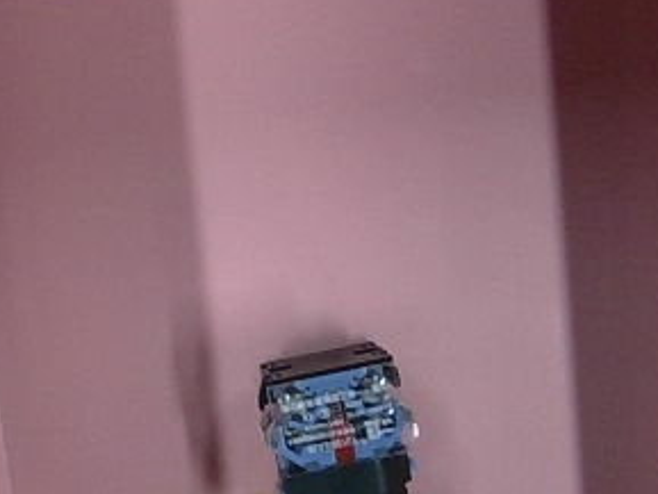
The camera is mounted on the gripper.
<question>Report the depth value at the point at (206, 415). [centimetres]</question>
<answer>About 28.2 centimetres</answer>
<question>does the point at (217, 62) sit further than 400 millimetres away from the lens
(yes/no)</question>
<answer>No</answer>
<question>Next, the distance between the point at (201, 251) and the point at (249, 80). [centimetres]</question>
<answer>About 4.6 centimetres</answer>
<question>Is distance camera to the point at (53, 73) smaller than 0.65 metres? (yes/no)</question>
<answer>Yes</answer>
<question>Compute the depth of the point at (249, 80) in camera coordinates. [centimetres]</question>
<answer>About 27.5 centimetres</answer>
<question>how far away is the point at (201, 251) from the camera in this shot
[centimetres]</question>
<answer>About 27.7 centimetres</answer>
